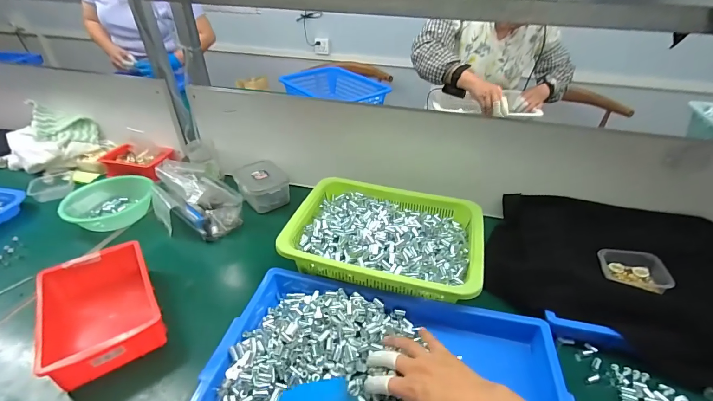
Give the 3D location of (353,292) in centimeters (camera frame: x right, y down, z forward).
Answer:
(-0.5, 14.1, 51.7)

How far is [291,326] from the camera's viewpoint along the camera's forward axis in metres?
0.450

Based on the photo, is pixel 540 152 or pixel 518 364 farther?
pixel 540 152

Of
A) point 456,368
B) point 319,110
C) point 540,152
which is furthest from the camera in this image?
point 319,110

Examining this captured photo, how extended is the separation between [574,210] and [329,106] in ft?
2.014

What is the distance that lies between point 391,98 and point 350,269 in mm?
1681

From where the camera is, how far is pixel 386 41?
202.1cm

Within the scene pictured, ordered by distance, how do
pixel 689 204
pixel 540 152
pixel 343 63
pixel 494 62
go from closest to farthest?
1. pixel 689 204
2. pixel 540 152
3. pixel 494 62
4. pixel 343 63

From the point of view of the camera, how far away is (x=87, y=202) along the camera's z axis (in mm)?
730

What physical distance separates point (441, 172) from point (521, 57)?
0.641 meters

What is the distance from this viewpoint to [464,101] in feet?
3.769

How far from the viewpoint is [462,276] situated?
1.727 feet

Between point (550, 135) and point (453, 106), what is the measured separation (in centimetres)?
54.0

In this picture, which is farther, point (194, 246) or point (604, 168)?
point (194, 246)

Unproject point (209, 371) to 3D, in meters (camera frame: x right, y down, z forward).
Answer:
(-0.179, 0.209, 0.411)

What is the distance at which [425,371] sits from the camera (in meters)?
0.393

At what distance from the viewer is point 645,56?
140.4 centimetres

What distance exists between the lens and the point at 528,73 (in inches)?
49.38

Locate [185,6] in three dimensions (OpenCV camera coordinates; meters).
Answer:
(-0.337, -0.383, 0.666)

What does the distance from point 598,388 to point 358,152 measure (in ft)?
2.330

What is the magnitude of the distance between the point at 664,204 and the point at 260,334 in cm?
66.5

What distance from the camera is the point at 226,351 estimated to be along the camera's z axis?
431 mm

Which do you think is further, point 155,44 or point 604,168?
point 155,44
